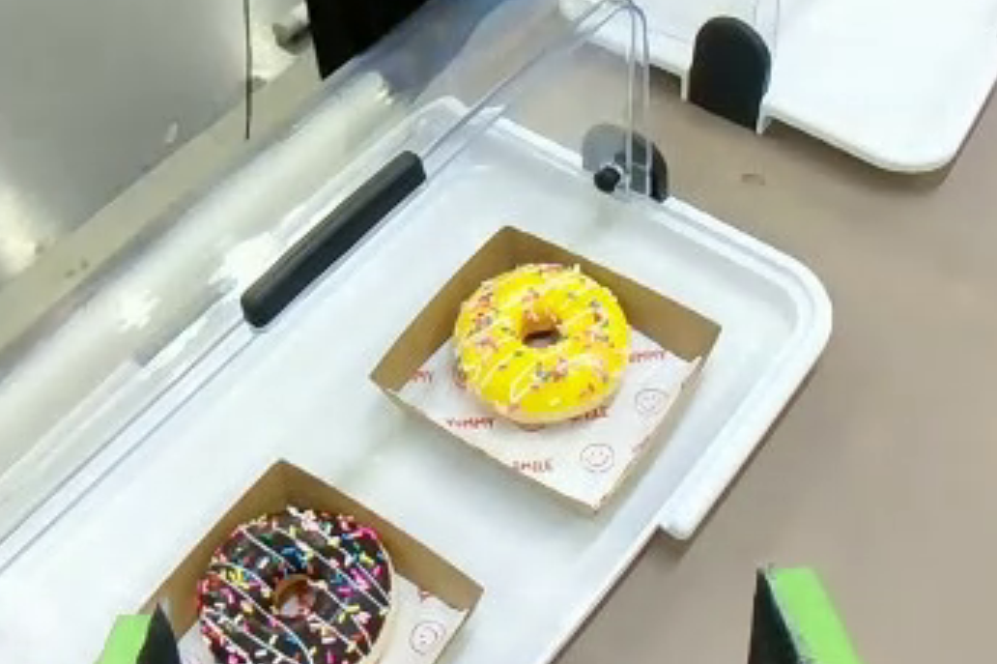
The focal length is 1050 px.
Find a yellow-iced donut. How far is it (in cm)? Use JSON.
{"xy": [540, 337], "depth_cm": 55.8}
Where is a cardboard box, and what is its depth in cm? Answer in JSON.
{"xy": [586, 474], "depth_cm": 52.4}
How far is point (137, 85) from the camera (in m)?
2.000
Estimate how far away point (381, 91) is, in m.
0.452
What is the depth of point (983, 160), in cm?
63.7
